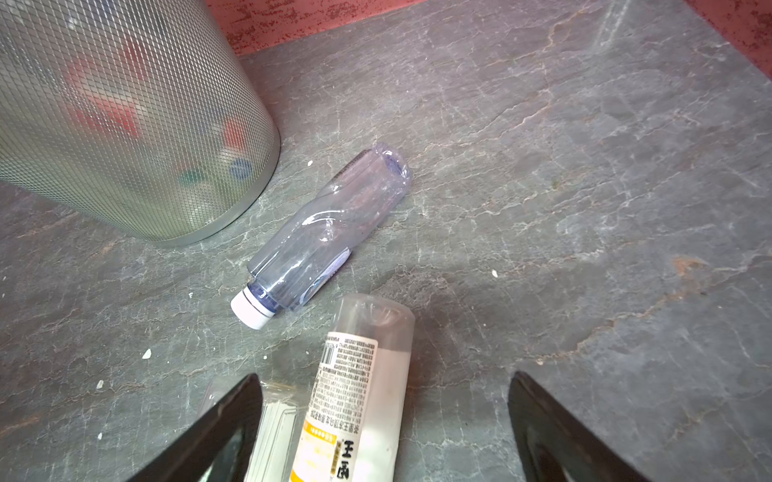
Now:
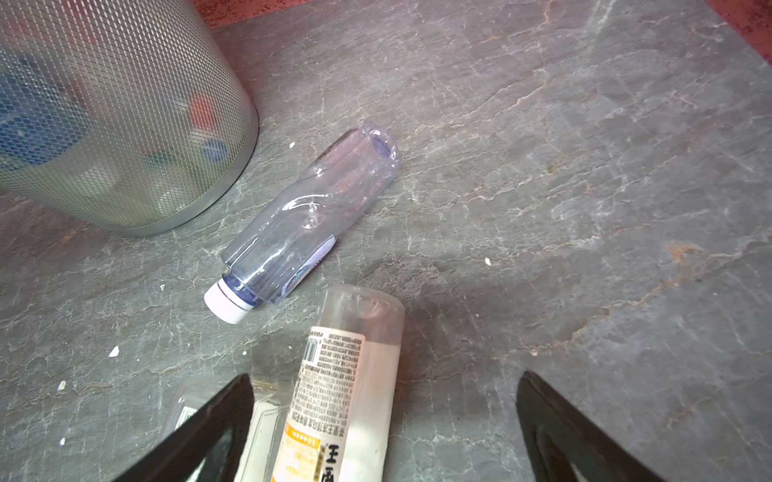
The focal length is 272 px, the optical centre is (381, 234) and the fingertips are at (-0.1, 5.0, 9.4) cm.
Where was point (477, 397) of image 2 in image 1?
[484, 403]
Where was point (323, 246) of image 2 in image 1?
[339, 257]
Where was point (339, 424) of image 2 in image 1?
[354, 422]
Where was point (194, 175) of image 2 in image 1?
[223, 191]
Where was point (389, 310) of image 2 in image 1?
[400, 318]
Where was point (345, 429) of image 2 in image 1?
[360, 427]
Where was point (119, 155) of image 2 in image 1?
[160, 174]
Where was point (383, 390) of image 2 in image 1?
[394, 394]
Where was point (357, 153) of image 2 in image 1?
[371, 172]
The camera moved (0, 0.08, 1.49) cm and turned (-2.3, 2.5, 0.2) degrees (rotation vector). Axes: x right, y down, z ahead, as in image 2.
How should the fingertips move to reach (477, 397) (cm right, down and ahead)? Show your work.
In image 1: (484, 403)
Lens distortion: small
Without the rotation = (484, 403) rotated by (2.3, -2.5, -0.2) degrees = (469, 386)
Disparity in y = 386 - 397 = -11 px
Pixels from centre = 386 - 234 = 152 px
Depth = (focal length · move down - pixels from centre · move ahead) / disparity = (272 · 0.08 - 152 · 1.49) / (-11) = (21.76 - 226.48) / (-11) = -204.72 / (-11) = 18.6 cm
Right of the camera ≈ 6.5 cm
Down from the camera ≈ 10.5 cm
Offset = (right, down, depth) - fingertips = (6.5, 10.5, 18.6) - (-0.1, 5.0, 9.4) = (6.6, 5.5, 9.2) cm
Between the fingers? no
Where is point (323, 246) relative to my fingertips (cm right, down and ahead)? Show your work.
In image 1: (339, 257)
Lens distortion: small
Without the rotation = (339, 257) rotated by (2.3, -2.5, -0.2) degrees = (327, 246)
Disparity in x = 327 - 323 = 4 px, too small to triangulate
Estimated depth ≈ 21.7 cm
Right of the camera = (x - centre x) · depth / focal length = (323 - 381) · 21.7 / 272 = -4.6 cm
Down from the camera = (y - centre y) · depth / focal length = (246 - 234) · 21.7 / 272 = 1.0 cm
Offset = (right, down, depth) - fingertips = (-4.6, 1.0, 21.7) - (-0.1, 5.0, 9.4) = (-4.5, -4.0, 12.3) cm
Between the fingers? no
